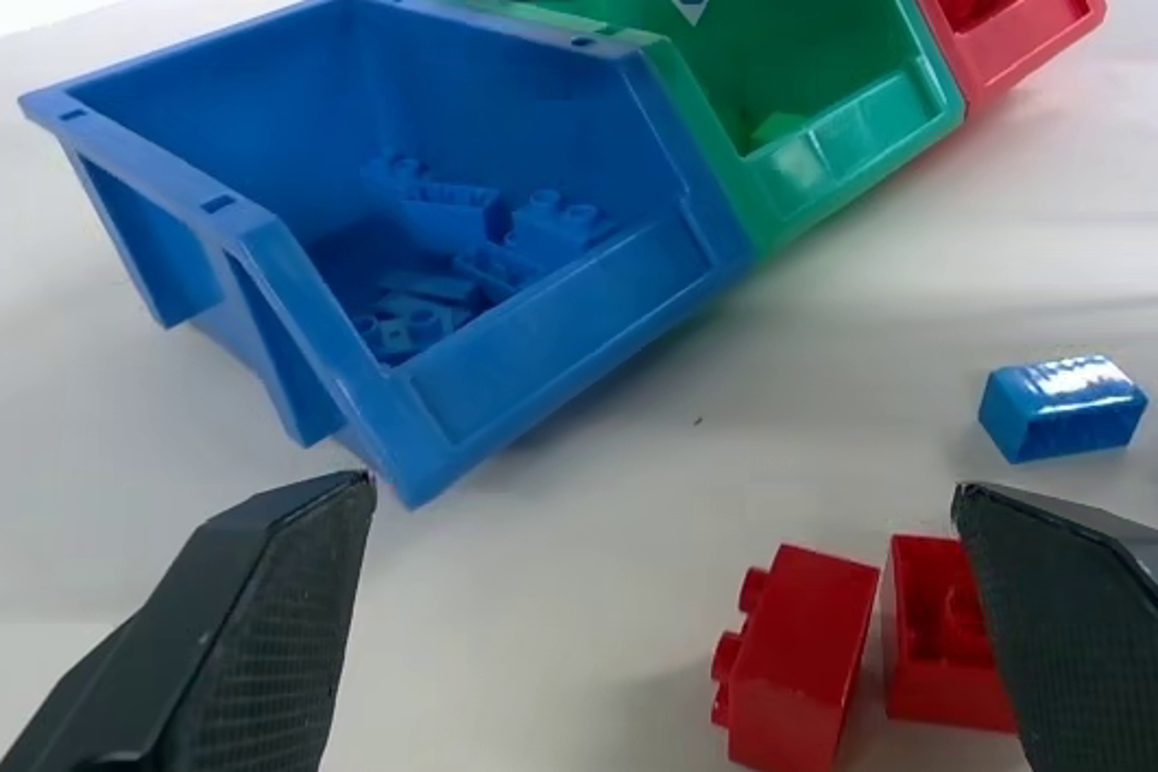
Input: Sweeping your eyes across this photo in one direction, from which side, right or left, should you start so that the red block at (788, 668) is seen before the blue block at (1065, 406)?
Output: left
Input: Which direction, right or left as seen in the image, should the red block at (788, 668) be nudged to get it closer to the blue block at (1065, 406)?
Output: right
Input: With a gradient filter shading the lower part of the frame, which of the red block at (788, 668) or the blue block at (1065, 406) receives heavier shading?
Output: the red block
